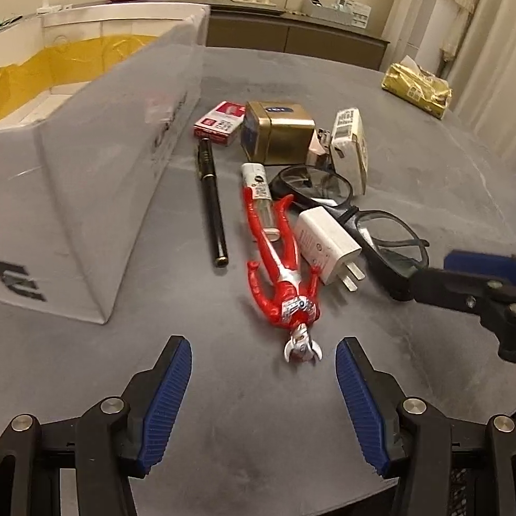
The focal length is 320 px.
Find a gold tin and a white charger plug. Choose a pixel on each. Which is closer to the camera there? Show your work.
Gold tin: at (276, 132), depth: about 26.3 cm
White charger plug: at (326, 245), depth: about 20.2 cm
Comparison: 20.2 < 26.3
Answer: white charger plug
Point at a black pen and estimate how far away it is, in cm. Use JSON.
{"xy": [213, 206], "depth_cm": 24.1}
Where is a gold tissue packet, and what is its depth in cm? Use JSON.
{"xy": [418, 88], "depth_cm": 49.2}
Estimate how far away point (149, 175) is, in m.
0.219
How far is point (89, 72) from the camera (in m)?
0.311
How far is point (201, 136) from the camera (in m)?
0.305
